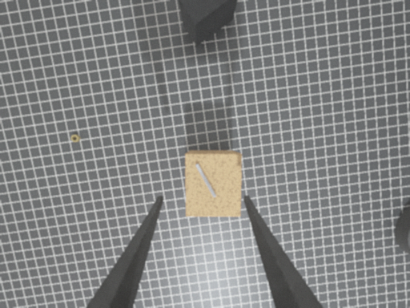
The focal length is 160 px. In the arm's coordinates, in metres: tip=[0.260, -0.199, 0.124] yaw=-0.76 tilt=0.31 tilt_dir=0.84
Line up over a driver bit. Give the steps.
Driver bit: pixel (206, 180)
Where the gripper would land: (203, 189)
Gap right in the image ~ 0.002 m
Gap up in the image ~ 0.012 m
Image right, in the arm's axes = (cos(yaw), sin(yaw)) = (cos(-0.76), sin(-0.76)) = (0.725, -0.689)
Image up, in the arm's axes = (-sin(yaw), cos(yaw)) = (0.689, 0.725)
Move = gap right * image right + gap up * image up = 0.002 * (0.725, -0.689) + 0.012 * (0.689, 0.725) = (0.010, 0.007) m
Target = tip + move = (0.260, -0.199) + (0.010, 0.007) = (0.270, -0.192) m
Length of the move = sqrt(0.010**2 + 0.007**2) = 0.012 m
Lined up before moving (within 0.02 m)? 0.012 < 0.02, so yes
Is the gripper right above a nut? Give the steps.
Nut: pixel (73, 138)
Where the gripper would land: (203, 189)
Gap right in the image ~ -0.193 m
Gap up in the image ~ 0.061 m
Image right, in the arm's axes = (cos(yaw), sin(yaw)) = (cos(-0.76), sin(-0.76)) = (0.725, -0.689)
Image up, in the arm's axes = (-sin(yaw), cos(yaw)) = (0.689, 0.725)
Move = gap right * image right + gap up * image up = -0.193 * (0.725, -0.689) + 0.061 * (0.689, 0.725) = (-0.098, 0.177) m
Target = tip + move = (0.260, -0.199) + (-0.098, 0.177) = (0.162, -0.022) m
Length of the move = sqrt((-0.098)**2 + 0.177**2) = 0.202 m
Lined up (within 0.02 m)? 0.202 >= 0.02, so no
